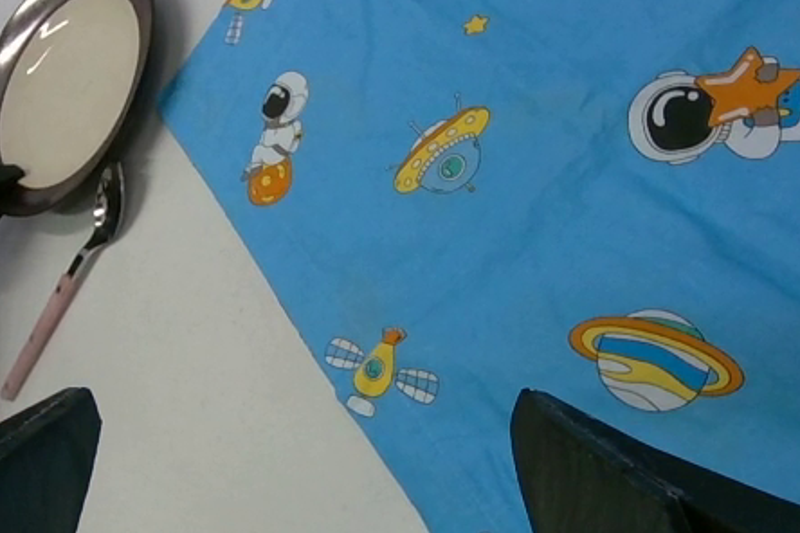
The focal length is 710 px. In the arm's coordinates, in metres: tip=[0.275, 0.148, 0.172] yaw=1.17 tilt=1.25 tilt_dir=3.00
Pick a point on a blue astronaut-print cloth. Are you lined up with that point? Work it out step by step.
Blue astronaut-print cloth: pixel (541, 198)
Where the gripper would land if lowered straight down: (575, 459)
Gap right in the image ≈ -0.001 m
Gap up in the image ≈ 0.113 m
Image right, in the arm's axes = (cos(yaw), sin(yaw)) = (cos(1.17), sin(1.17)) = (0.390, 0.921)
Image up, in the arm's axes = (-sin(yaw), cos(yaw)) = (-0.921, 0.390)
Move = gap right × image right + gap up × image up = -0.001 × (0.390, 0.921) + 0.113 × (-0.921, 0.390) = (-0.104, 0.043) m
Goal = tip + move = (0.275, 0.148) + (-0.104, 0.043) = (0.171, 0.191) m
Distance to move = √((-0.104)² + 0.043²) = 0.113 m
Lined up (within 0.02 m)? 0.113 ≥ 0.02, so no
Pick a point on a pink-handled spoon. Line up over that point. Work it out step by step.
Pink-handled spoon: pixel (65, 294)
Where the gripper would land if lowered straight down: (575, 459)
Gap right in the image ≈ -0.357 m
Gap up in the image ≈ 0.143 m
Image right, in the arm's axes = (cos(yaw), sin(yaw)) = (cos(1.17), sin(1.17)) = (0.390, 0.921)
Image up, in the arm's axes = (-sin(yaw), cos(yaw)) = (-0.921, 0.390)
Move = gap right × image right + gap up × image up = -0.357 × (0.390, 0.921) + 0.143 × (-0.921, 0.390) = (-0.271, -0.273) m
Goal = tip + move = (0.275, 0.148) + (-0.271, -0.273) = (0.004, -0.125) m
Distance to move = √((-0.271)² + (-0.273)²) = 0.385 m
Lined up before moving (within 0.02 m)? 0.385 ≥ 0.02, so no
